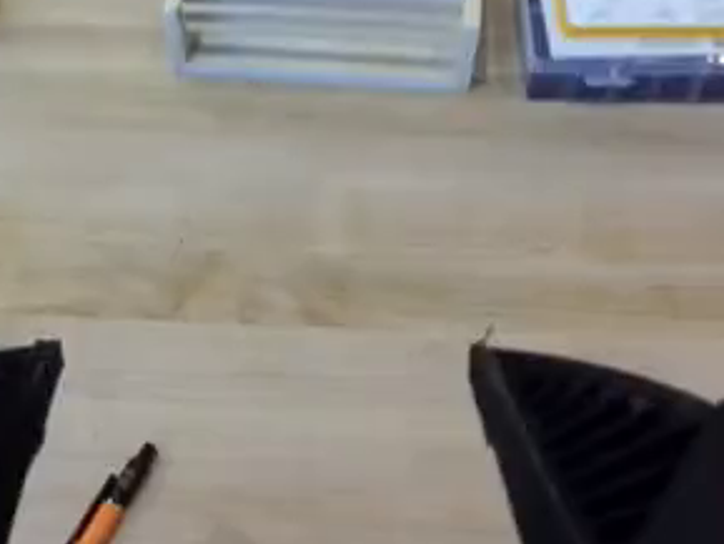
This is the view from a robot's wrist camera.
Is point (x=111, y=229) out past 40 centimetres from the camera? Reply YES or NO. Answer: YES.
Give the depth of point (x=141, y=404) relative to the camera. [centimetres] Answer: 44.4
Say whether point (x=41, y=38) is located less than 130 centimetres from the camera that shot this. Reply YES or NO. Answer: YES.
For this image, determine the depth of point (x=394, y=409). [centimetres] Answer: 44.9
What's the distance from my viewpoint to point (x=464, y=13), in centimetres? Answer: 53.6
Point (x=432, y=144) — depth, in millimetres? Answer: 542
